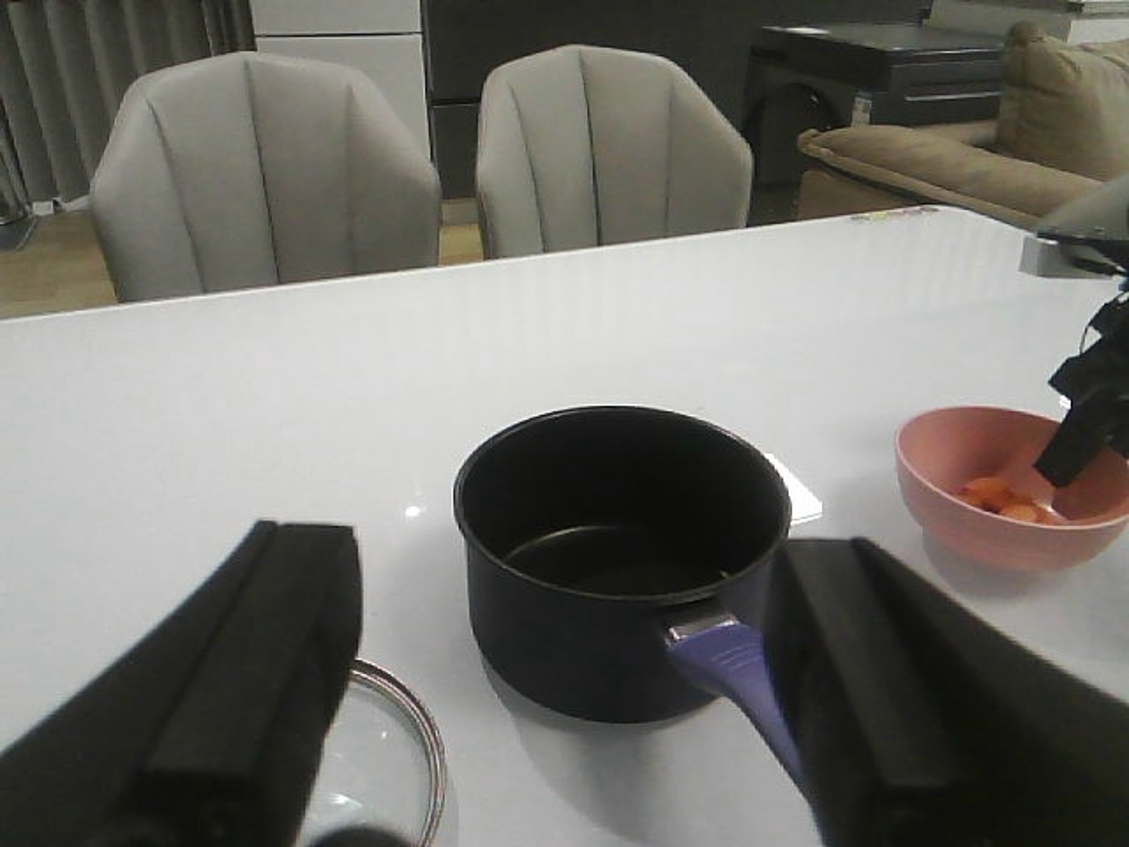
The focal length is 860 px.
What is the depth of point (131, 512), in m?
0.57
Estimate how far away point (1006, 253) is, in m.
1.01
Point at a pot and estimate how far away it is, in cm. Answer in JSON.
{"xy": [621, 528], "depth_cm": 53.7}
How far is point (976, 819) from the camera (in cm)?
7.8
